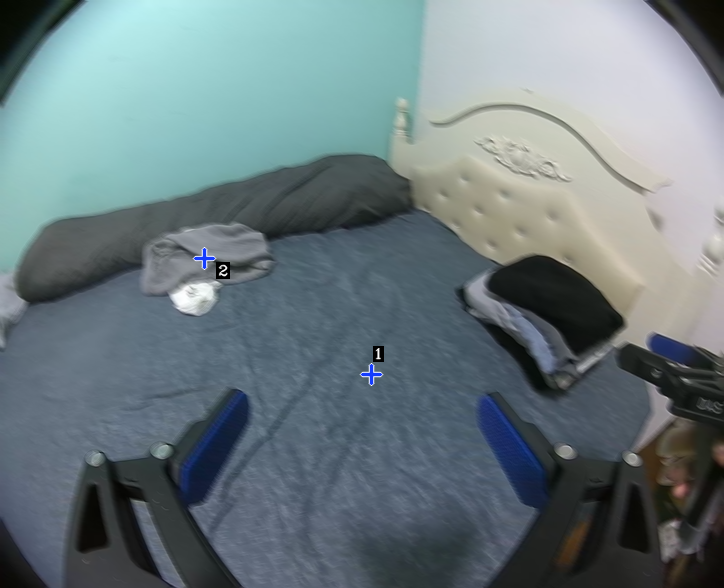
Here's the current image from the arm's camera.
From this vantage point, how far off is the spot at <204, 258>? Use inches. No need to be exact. 29 in or so.
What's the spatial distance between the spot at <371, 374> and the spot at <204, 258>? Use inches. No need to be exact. Estimated: 24 in.
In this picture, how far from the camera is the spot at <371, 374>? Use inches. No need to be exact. About 22 in.
